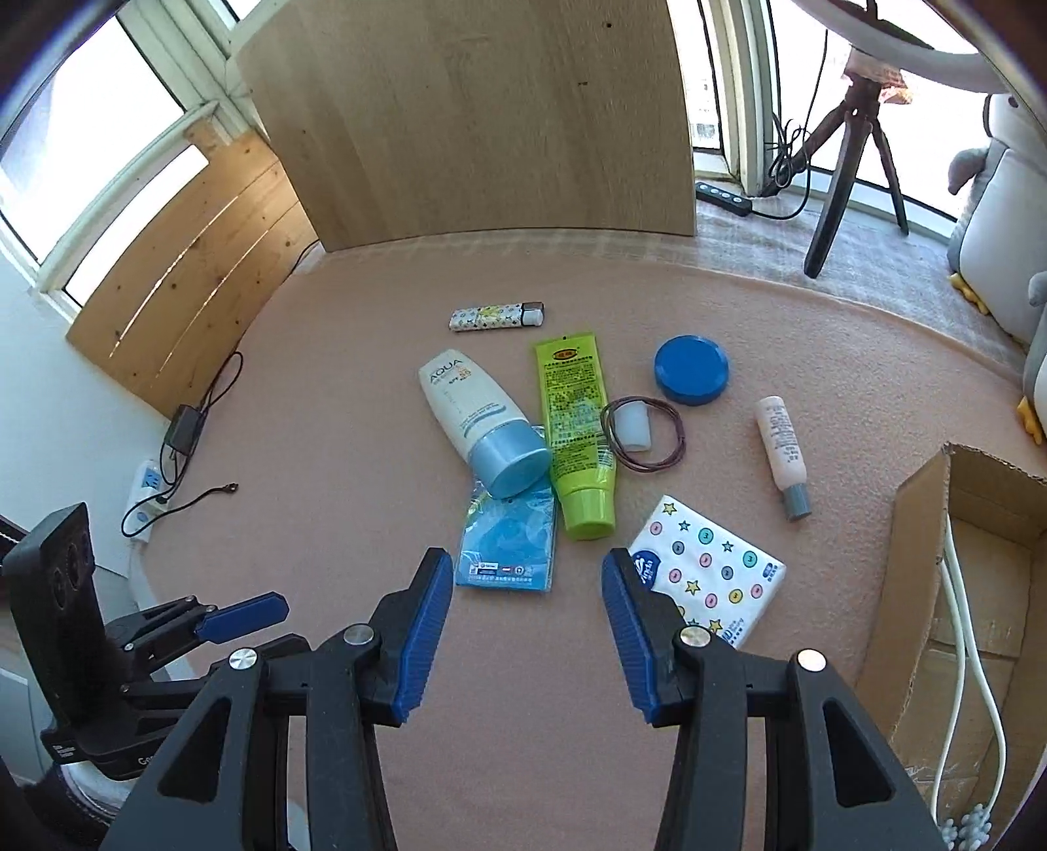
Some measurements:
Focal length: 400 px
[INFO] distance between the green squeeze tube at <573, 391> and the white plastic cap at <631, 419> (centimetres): 4.5
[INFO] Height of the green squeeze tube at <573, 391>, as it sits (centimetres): 2.6
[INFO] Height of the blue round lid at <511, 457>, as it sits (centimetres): 3.6
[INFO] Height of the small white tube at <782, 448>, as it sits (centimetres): 2.1
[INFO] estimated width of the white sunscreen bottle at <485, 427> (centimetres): 4.6
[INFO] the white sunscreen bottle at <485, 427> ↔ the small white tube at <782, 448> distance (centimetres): 17.3
